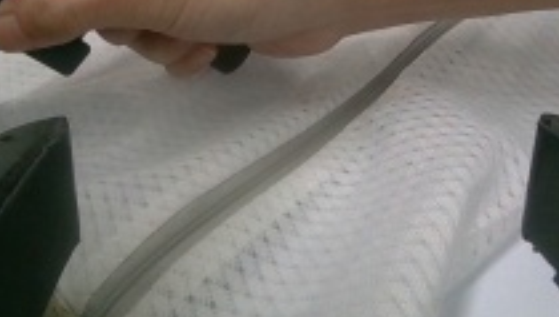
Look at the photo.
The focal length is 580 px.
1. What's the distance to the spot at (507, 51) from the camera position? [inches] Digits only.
10.5
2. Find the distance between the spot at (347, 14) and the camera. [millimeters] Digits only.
210
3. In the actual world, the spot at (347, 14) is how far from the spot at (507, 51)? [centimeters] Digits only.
9.8
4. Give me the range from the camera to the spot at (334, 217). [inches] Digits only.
8.2
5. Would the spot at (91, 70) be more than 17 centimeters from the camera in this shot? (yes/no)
Yes
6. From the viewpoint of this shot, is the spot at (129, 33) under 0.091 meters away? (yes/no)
No
